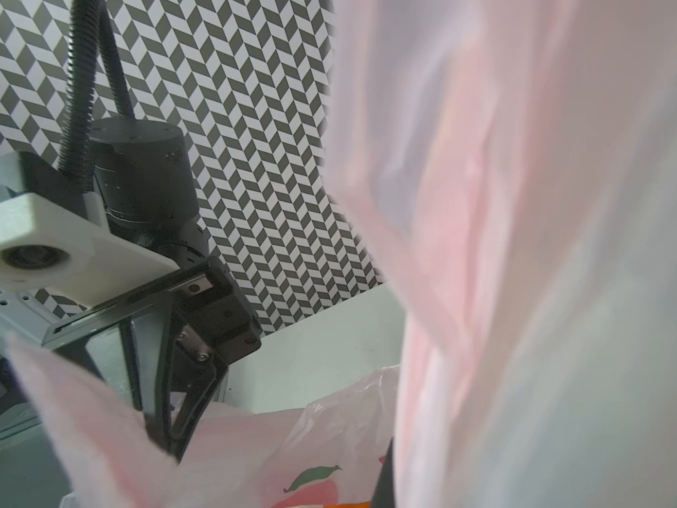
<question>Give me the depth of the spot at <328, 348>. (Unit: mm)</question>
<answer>639 millimetres</answer>
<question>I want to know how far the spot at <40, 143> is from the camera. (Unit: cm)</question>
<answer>63.7 centimetres</answer>
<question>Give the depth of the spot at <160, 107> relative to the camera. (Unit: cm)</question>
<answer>63.5 centimetres</answer>
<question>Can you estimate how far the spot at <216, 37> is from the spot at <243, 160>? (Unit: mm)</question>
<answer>189 millimetres</answer>
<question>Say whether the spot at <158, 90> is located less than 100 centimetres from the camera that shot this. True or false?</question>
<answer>true</answer>
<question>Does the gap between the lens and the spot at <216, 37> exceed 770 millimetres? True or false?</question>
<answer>false</answer>
